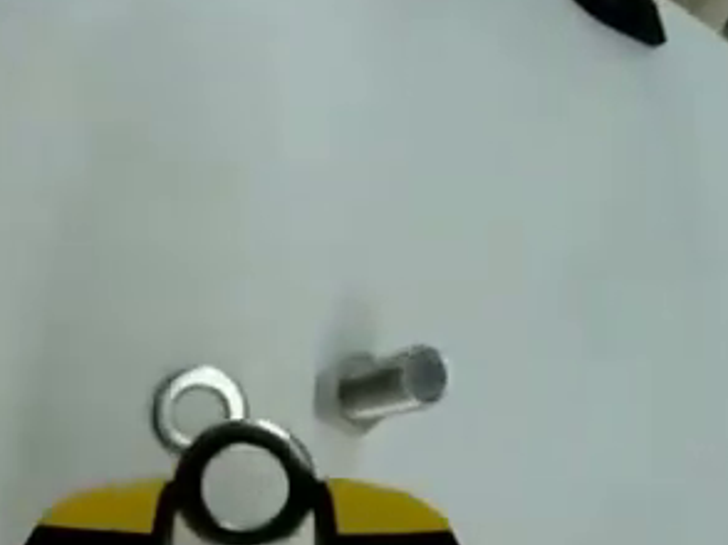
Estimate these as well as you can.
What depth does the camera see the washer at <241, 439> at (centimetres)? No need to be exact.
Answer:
The depth is 12 centimetres.
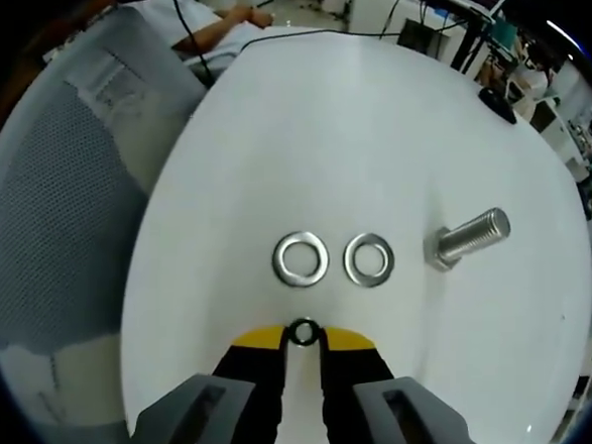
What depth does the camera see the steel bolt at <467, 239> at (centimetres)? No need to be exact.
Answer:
The depth is 10 centimetres.
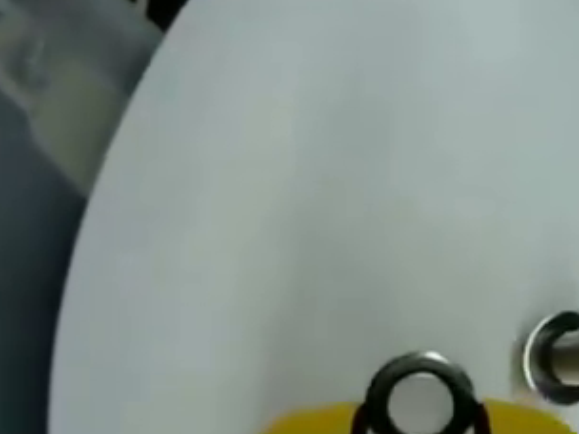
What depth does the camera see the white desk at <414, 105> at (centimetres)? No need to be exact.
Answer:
The depth is 17 centimetres.
